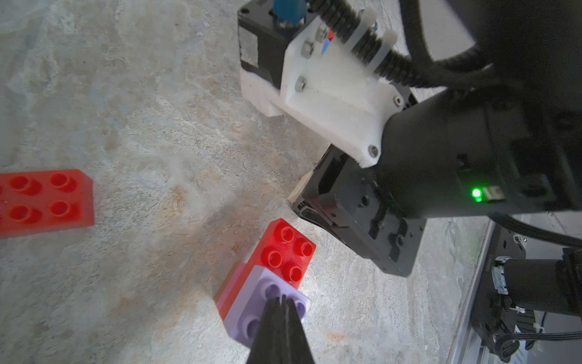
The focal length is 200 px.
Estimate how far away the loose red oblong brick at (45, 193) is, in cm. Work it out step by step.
True span ≈ 3.1 cm
Opposite edges: (44, 171), (47, 231)
Span in pixels = sqrt((47 - 44)^2 + (231 - 171)^2) = 60 px
Depth = focal length * true span / span in pixels = 200 * 3.1 / 60 = 10.3 cm
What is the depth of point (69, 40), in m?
0.148
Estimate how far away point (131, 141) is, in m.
0.149
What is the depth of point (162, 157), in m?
0.155
